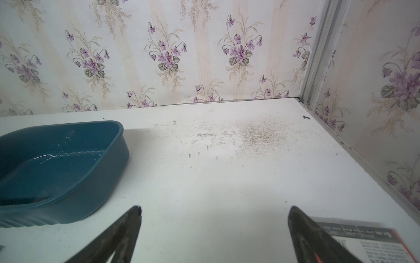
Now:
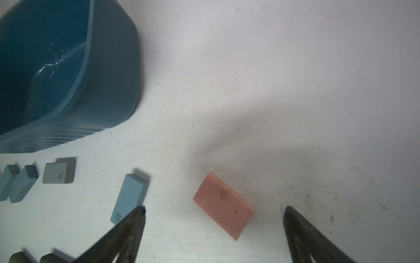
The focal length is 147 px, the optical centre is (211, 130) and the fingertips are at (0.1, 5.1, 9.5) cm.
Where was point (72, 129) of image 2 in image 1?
[32, 217]
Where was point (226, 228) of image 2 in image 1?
out of view
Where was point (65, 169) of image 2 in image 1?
out of view
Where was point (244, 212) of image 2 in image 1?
out of view
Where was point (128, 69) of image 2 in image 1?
[107, 183]
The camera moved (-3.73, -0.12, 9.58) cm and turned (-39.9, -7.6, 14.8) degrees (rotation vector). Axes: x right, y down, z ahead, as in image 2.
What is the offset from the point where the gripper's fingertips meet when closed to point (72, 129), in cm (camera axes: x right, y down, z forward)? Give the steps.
Same point in image 1: (32, 217)
Lens distortion: small, but non-square pixels can throw off triangulation
Depth ≈ 14.5 cm
Right of the camera = (x - centre x) × depth / focal length = (72 - 211) × 14.5 / 147 = -13.7 cm
Down from the camera = (y - centre y) × depth / focal length = (129 - 130) × 14.5 / 147 = -0.1 cm
From the fingertips = (right, down, depth) - fingertips = (-13.7, -0.1, 14.5) - (0.1, 5.1, 9.5) = (-13.8, -5.2, 5.0) cm
Between the fingers? no
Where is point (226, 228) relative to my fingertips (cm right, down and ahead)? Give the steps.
Same point in image 1: out of view, so can't triangulate
Depth ≈ 11.1 cm
Right of the camera ≈ 1.1 cm
Down from the camera ≈ 6.9 cm
From the fingertips = (right, down, depth) - fingertips = (1.1, 6.9, 11.1) - (0.1, 5.1, 9.5) = (1.0, 1.8, 1.6) cm
Between the fingers? no
